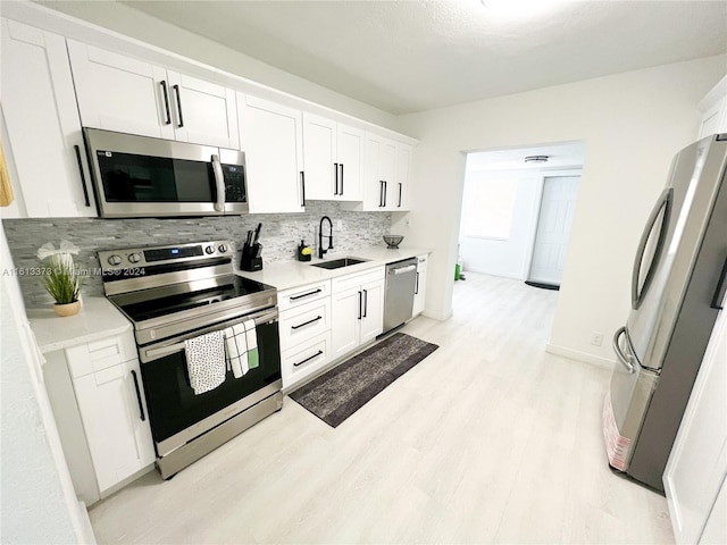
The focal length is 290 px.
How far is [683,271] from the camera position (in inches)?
55.3

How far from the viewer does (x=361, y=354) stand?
2.90 m

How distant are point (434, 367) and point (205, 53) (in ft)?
10.1

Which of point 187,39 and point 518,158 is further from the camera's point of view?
point 518,158

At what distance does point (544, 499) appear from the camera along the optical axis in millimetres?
1555

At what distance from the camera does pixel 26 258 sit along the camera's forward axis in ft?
4.91

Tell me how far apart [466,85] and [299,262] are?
2259mm

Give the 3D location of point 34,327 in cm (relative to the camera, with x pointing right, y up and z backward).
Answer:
(-148, -25, -132)

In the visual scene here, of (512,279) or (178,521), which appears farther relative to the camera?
(512,279)

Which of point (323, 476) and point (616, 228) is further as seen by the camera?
point (616, 228)

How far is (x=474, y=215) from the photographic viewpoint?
6582mm

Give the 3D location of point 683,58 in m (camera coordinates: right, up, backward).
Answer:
(2.30, 1.54, -2.10)

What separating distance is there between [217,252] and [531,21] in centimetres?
248

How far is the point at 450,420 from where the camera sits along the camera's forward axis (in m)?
2.09

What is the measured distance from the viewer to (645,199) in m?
2.40

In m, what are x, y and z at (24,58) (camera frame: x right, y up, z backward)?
(-1.42, 0.90, -1.23)

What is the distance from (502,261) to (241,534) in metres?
6.19

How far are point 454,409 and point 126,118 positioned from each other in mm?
2727

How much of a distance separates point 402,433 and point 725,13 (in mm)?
3042

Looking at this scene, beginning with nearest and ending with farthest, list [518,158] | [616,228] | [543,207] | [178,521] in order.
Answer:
1. [178,521]
2. [616,228]
3. [518,158]
4. [543,207]

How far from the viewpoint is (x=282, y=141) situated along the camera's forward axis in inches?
86.4

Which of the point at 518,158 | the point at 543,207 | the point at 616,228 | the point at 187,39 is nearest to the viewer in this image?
the point at 187,39

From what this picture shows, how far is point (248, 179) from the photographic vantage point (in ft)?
6.68
